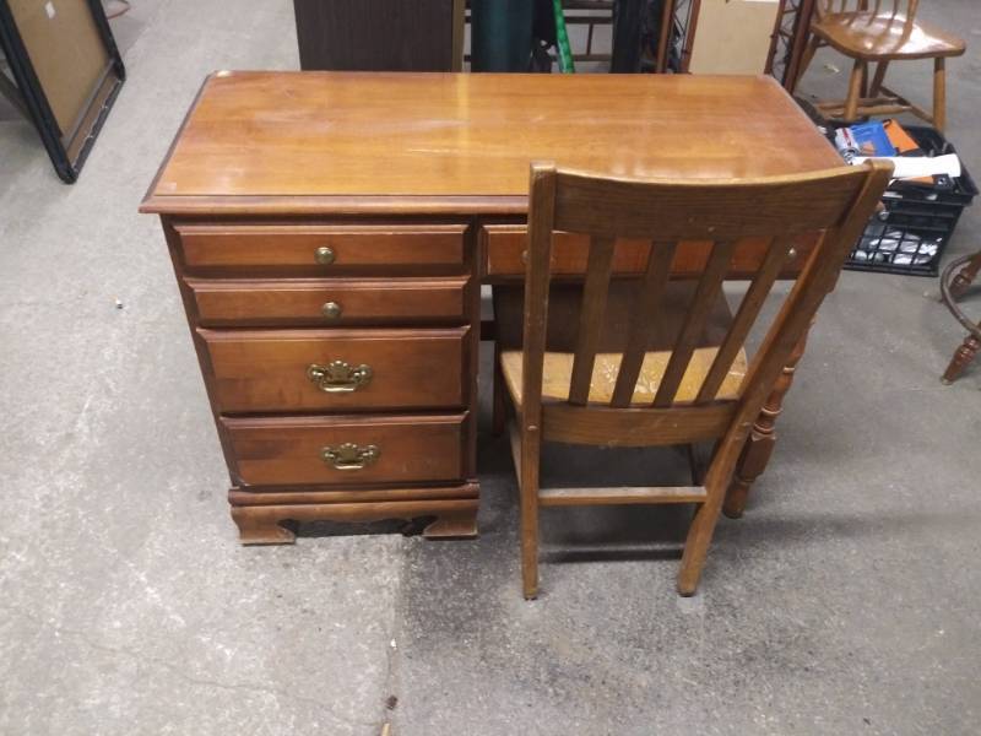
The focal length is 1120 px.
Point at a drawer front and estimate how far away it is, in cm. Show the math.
Position in the image: (624, 254)
Edges: (484, 252), (806, 259)
Size in the image = sqrt((806 - 484)**2 + (259 - 252)**2) = 322 px
Physical size ~ 47.9 cm
Distance = focal length * physical size / size in the image = 1120 * 47.9 / 322 = 166.6 cm
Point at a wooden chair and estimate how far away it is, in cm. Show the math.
Position in the image: (676, 372)
Edges: (525, 596), (878, 162)
Size in the image = sqrt((878 - 525)**2 + (596 - 162)**2) = 559 px
Physical size ~ 78.9 cm
Distance = focal length * physical size / size in the image = 1120 * 78.9 / 559 = 158.1 cm
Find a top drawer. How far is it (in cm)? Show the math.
Position in the image: (321, 245)
Edges: (182, 245), (461, 248)
Size in the image = sqrt((461 - 182)**2 + (248 - 245)**2) = 279 px
Physical size ~ 40.7 cm
Distance = focal length * physical size / size in the image = 1120 * 40.7 / 279 = 163.4 cm
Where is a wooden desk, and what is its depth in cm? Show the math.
Position in the image: (406, 259)
Edges: (205, 377), (764, 77)
Size in the image = sqrt((764 - 205)**2 + (377 - 77)**2) = 634 px
Physical size ~ 99.5 cm
Distance = focal length * physical size / size in the image = 1120 * 99.5 / 634 = 175.8 cm
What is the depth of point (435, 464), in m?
1.95
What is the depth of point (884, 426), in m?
2.35
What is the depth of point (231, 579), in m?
2.00
